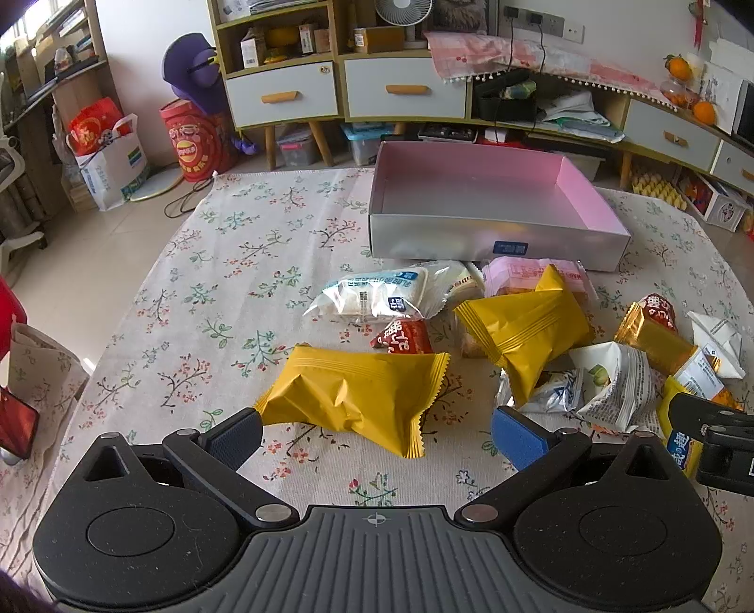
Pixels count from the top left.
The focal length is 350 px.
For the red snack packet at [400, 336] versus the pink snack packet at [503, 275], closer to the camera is the red snack packet.
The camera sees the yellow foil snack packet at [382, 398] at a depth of 7.4 inches.
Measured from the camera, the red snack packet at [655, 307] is 9.0 inches away.
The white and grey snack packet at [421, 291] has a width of 1.5 inches.
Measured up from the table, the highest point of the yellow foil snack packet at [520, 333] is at 2.3 inches.
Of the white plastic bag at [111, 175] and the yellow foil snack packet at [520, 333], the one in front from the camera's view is the yellow foil snack packet.
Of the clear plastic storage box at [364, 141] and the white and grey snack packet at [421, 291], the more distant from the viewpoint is the clear plastic storage box.
